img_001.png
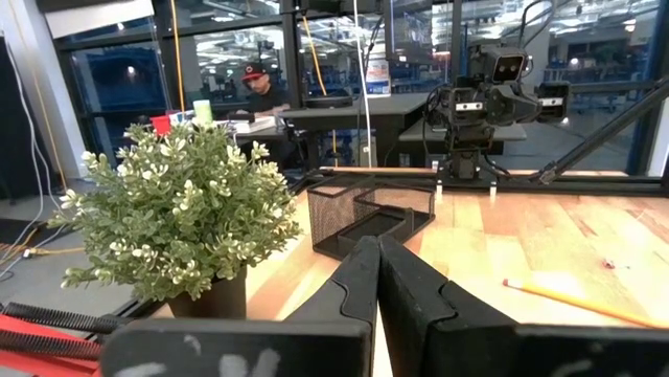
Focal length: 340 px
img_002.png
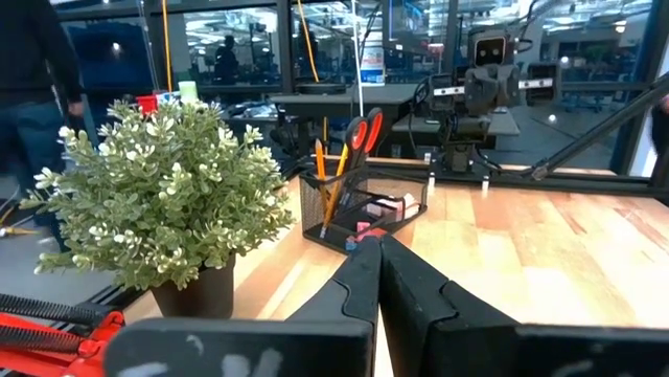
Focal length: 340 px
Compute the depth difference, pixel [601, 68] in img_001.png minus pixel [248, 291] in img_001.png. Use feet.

8.3

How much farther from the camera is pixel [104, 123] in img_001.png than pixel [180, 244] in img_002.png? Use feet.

11.8

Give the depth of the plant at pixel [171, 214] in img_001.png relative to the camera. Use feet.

0.8

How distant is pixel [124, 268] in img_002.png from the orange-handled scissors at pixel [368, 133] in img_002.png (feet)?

1.1

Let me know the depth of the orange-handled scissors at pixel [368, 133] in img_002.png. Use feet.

1.6

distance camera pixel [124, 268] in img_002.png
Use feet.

0.8

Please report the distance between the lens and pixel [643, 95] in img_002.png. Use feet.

1.9

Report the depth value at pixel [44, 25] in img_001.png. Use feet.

11.5

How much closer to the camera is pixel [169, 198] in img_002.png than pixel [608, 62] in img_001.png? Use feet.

8.8

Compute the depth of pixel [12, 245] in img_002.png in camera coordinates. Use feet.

7.0

